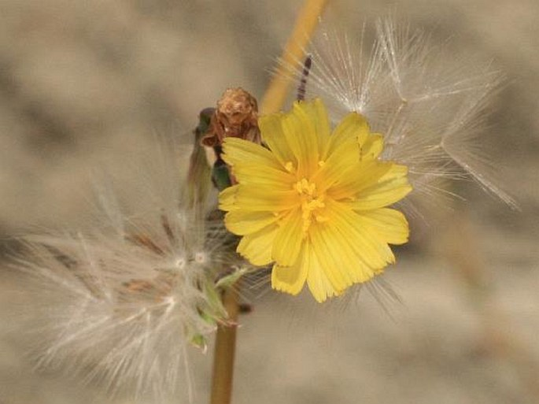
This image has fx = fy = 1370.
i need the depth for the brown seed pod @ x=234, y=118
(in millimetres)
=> 90 millimeters
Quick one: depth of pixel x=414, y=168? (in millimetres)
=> 99 millimeters
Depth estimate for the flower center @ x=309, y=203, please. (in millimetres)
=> 93 millimeters
